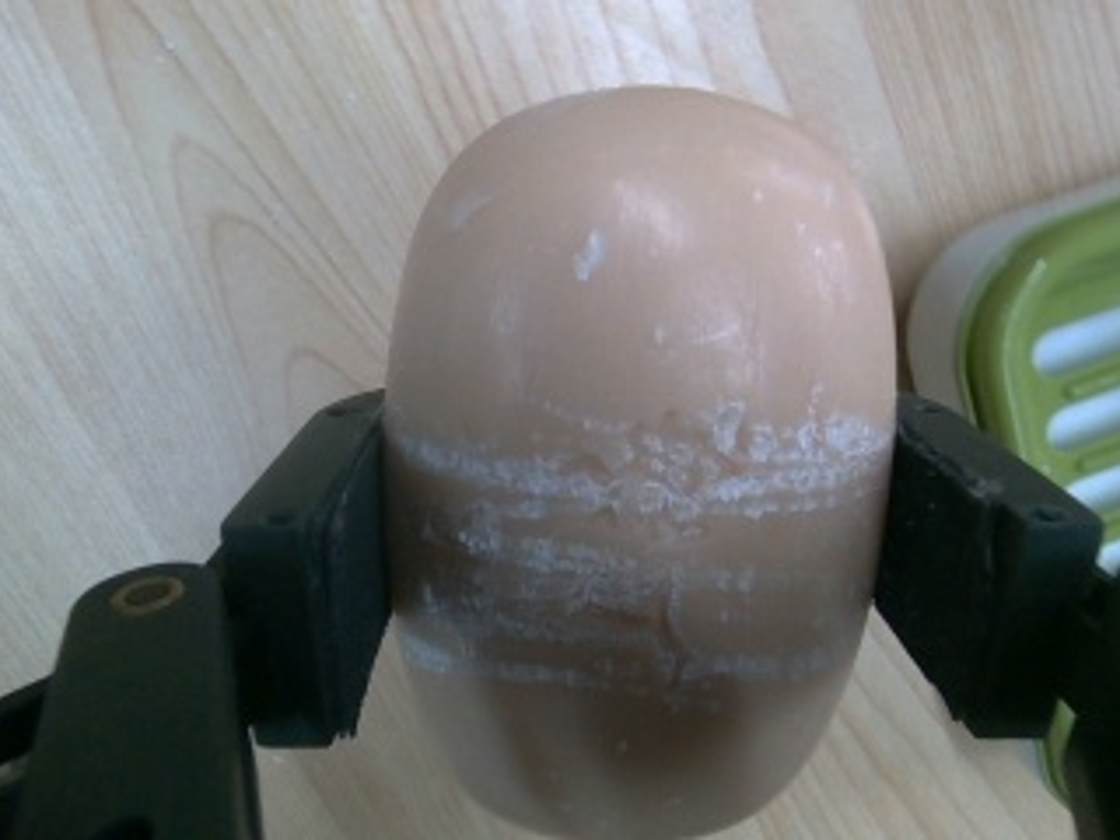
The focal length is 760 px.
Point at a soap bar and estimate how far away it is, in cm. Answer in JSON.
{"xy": [638, 407], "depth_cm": 7.2}
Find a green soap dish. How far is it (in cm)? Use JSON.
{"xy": [1118, 323], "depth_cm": 15.9}
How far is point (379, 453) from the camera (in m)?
0.09
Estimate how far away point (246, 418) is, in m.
0.16
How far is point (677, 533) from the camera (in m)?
0.07
